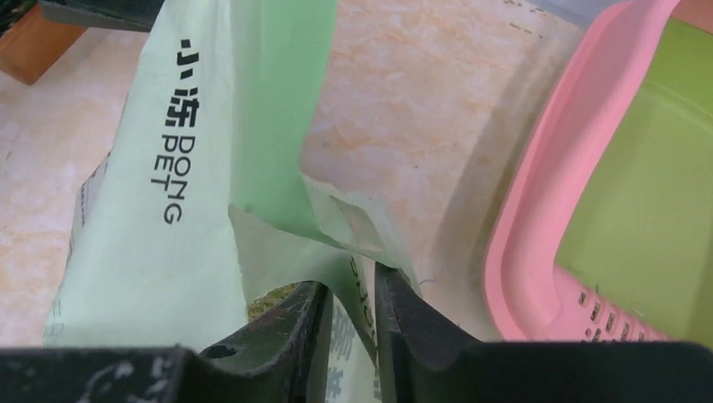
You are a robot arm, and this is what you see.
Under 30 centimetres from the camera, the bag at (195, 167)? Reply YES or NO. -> YES
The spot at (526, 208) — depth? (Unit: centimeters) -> 30.4 centimetres
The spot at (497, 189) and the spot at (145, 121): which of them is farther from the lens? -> The spot at (497, 189)
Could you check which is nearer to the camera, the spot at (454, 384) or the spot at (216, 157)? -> The spot at (454, 384)
